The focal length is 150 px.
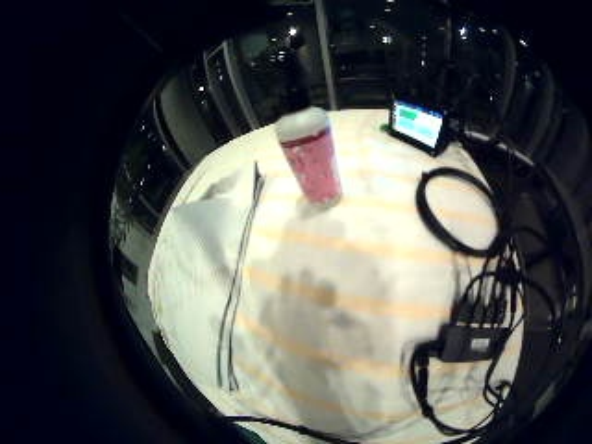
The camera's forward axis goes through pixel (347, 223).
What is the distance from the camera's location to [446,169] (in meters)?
0.224
